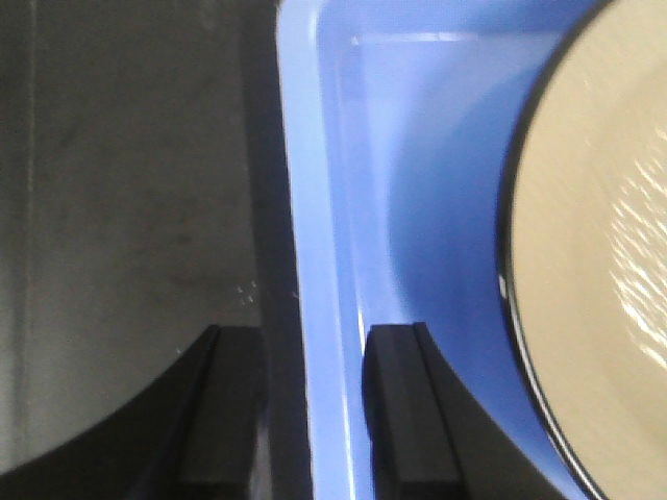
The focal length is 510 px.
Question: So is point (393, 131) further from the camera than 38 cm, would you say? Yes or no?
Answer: No.

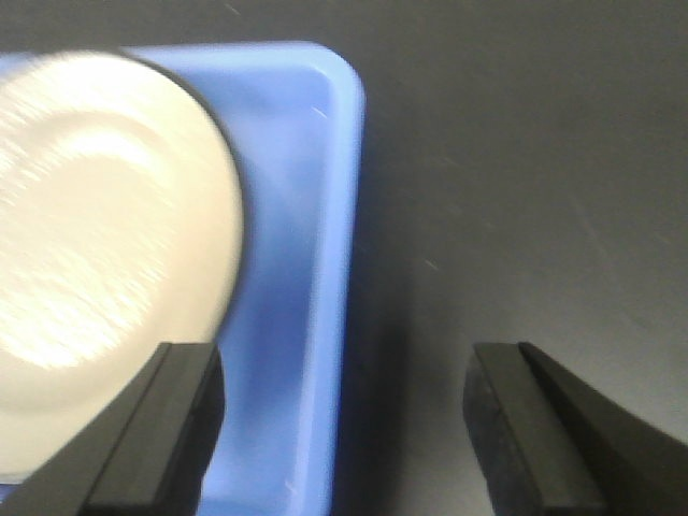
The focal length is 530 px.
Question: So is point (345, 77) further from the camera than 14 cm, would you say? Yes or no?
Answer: Yes.

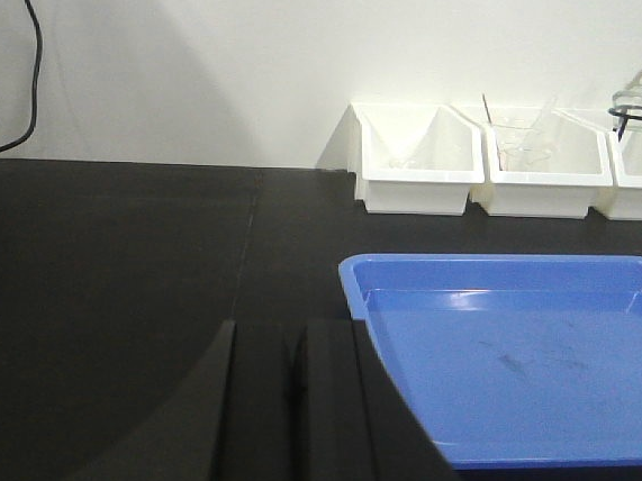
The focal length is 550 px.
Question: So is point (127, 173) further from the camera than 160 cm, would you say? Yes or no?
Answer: No.

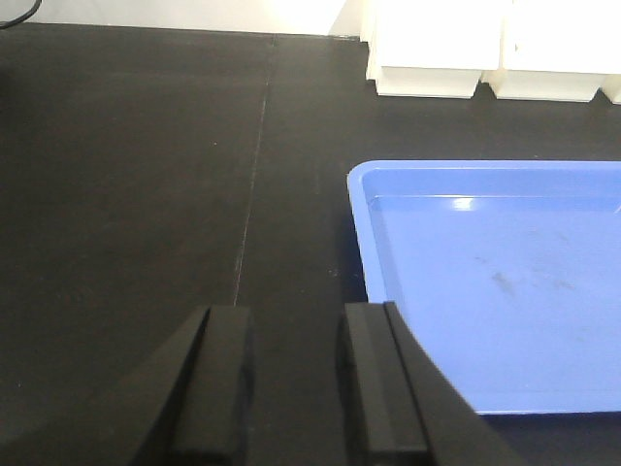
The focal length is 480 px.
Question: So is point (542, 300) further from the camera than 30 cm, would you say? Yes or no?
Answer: Yes.

